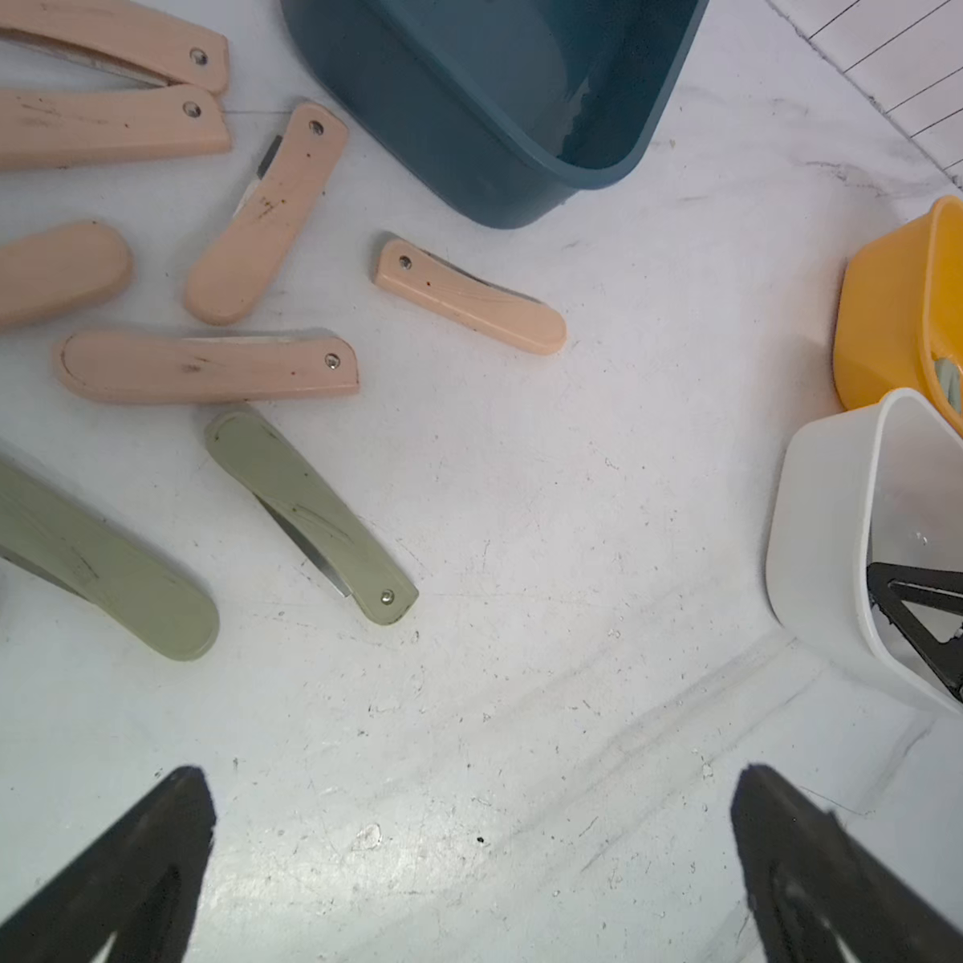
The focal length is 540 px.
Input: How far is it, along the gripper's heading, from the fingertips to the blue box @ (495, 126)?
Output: Estimated 16.1 cm.
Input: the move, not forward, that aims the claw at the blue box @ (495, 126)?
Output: Move the gripper 1.3 cm to the right and 10.7 cm up.
